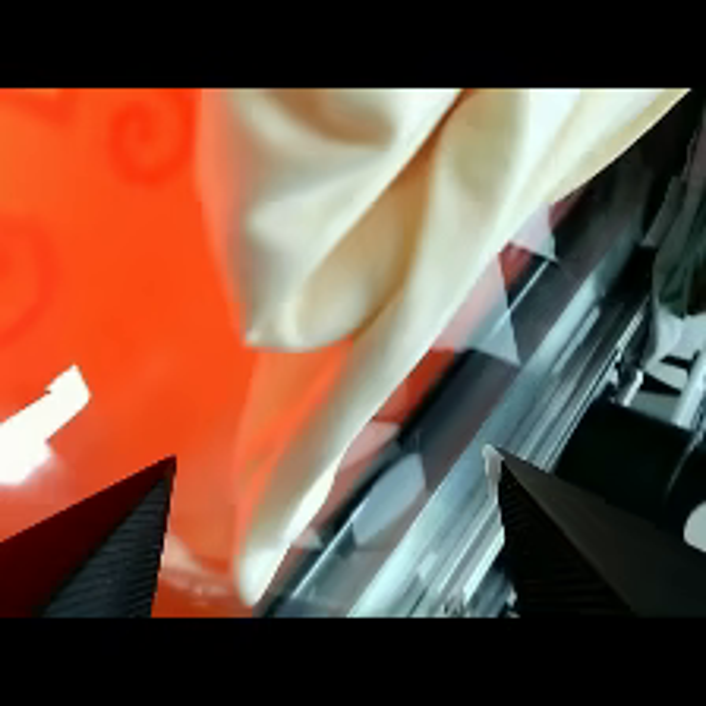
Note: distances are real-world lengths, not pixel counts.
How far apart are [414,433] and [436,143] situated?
0.656ft

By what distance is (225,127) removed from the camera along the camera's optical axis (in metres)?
0.178

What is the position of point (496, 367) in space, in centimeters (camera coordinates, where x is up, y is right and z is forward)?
(-0.1, 9.5, 43.1)

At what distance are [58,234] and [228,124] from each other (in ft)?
0.157

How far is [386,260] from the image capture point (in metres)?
0.235

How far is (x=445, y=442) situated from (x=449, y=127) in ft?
0.707

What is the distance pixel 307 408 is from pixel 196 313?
0.059m

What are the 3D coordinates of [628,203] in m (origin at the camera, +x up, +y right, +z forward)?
(0.109, 0.201, 0.507)

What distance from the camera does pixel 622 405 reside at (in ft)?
1.786

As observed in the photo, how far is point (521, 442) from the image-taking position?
49.9 centimetres

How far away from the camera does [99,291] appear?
193mm

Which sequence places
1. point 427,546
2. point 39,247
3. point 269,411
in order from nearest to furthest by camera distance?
point 39,247, point 269,411, point 427,546

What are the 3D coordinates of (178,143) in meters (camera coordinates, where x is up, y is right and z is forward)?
(0.058, -0.039, 0.197)

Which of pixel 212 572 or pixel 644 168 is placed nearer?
pixel 212 572

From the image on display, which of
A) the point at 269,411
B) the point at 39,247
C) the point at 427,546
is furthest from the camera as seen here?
the point at 427,546

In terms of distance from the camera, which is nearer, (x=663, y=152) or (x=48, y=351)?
(x=48, y=351)

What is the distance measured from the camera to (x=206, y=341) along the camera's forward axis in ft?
0.761

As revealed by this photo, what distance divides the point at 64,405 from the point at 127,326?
2.7cm

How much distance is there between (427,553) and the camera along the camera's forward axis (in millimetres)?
428

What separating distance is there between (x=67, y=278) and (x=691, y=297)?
1.707 ft

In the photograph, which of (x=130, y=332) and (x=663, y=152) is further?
(x=663, y=152)

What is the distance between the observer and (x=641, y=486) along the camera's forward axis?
49.2 centimetres

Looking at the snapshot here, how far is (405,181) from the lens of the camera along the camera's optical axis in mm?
228
